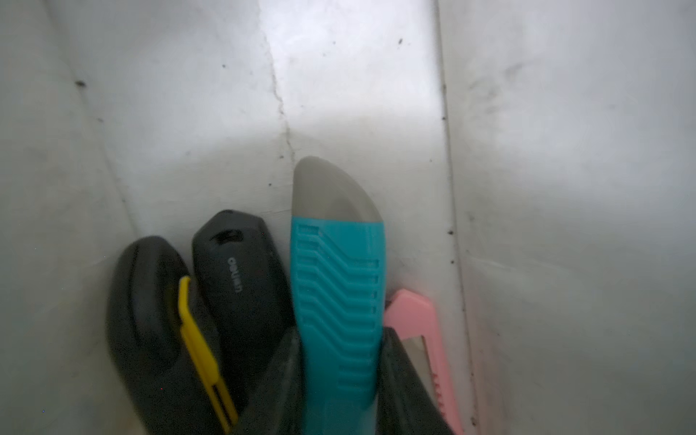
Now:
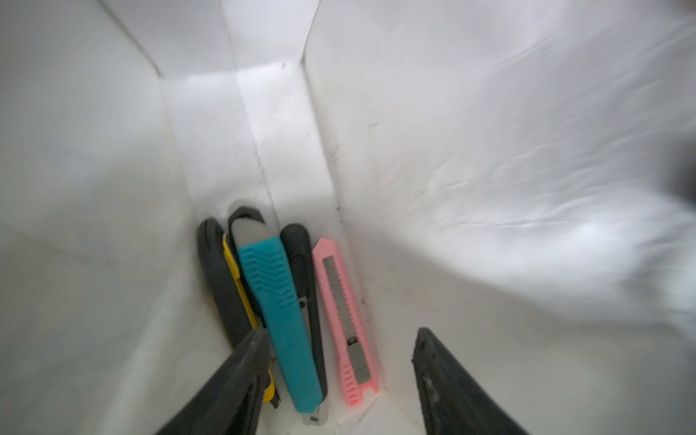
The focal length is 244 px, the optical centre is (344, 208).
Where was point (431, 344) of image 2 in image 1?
on the gripper
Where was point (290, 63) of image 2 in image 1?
out of view
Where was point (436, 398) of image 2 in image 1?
on the gripper
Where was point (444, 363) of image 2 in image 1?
on the gripper
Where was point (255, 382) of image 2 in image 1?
on the gripper
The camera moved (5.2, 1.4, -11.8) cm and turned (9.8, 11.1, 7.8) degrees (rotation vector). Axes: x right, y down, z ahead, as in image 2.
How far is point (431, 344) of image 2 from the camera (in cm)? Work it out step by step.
Same point in image 1: it moves with the camera, so can't triangulate
Depth by eye ≈ 8.7 cm
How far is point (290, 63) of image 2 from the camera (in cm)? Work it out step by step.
Same point in image 1: out of view, so can't triangulate
Depth by eye ≈ 23.7 cm
